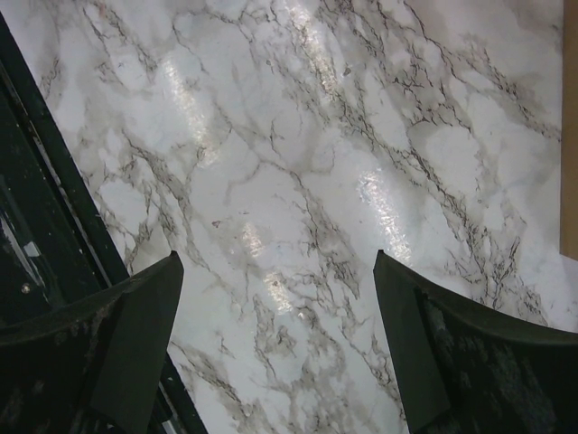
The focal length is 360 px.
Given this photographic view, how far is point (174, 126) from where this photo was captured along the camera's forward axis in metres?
0.333

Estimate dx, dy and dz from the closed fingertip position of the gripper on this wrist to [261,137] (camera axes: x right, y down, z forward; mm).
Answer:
(-22, -94, 177)

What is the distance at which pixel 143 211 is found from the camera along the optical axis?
0.350 metres

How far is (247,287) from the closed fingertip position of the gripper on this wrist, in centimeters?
21.3

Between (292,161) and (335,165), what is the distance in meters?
0.040

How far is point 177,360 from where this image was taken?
1.227ft

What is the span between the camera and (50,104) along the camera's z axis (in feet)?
1.117

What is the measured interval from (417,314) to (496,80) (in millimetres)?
282

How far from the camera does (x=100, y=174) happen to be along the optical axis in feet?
1.141

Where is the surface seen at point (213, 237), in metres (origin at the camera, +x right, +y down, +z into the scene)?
(-0.076, 0.018, 0.347)

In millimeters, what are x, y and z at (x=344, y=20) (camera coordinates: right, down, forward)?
(46, -171, 303)

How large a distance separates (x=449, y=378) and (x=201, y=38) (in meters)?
0.330

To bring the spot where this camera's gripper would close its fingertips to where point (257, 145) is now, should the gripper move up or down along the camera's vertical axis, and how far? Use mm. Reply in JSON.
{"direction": "up", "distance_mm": 88}

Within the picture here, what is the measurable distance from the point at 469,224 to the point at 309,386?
0.225 m

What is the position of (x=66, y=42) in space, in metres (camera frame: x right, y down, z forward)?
(-0.212, -0.165, 0.330)

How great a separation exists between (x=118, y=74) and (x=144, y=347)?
303mm

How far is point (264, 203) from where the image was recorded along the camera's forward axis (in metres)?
0.336

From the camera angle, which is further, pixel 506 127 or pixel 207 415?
pixel 207 415

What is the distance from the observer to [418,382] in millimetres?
101

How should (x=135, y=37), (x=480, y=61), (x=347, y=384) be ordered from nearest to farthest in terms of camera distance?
(x=480, y=61)
(x=135, y=37)
(x=347, y=384)

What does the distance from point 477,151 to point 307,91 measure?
159 mm

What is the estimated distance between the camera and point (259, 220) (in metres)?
0.340

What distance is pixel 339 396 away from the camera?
0.363 meters

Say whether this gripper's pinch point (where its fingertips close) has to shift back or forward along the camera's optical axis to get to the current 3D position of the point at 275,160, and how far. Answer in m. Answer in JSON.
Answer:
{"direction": "forward", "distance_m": 0.180}

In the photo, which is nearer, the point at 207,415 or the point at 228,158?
the point at 228,158

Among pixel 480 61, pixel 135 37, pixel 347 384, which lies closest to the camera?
pixel 480 61

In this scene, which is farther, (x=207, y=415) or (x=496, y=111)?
(x=207, y=415)
